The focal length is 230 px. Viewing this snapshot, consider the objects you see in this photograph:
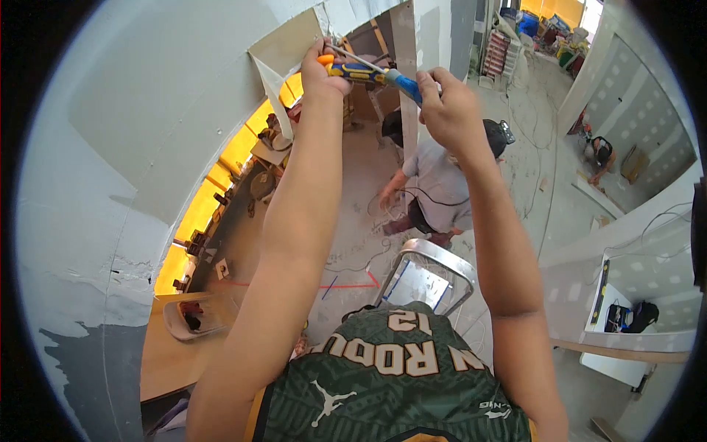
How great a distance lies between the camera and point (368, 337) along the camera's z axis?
0.317m

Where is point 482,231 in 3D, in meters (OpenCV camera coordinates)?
(0.150, -0.003, 0.263)

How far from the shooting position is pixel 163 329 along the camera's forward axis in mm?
1671

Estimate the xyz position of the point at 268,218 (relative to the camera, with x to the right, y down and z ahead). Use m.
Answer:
(-0.128, -0.021, 0.281)

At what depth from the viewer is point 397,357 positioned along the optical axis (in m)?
0.272

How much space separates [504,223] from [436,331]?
21.5 cm

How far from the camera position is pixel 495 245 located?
24.9 cm

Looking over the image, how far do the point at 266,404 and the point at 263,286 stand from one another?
0.133 meters

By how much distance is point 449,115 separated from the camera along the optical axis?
0.211 meters

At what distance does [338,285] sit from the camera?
8.249 feet

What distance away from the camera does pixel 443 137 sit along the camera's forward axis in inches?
8.80

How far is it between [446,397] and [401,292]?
3.131ft

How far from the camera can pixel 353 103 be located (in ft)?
9.841

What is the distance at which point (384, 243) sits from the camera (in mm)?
2542

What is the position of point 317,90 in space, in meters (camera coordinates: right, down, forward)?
(-0.070, -0.212, 0.278)
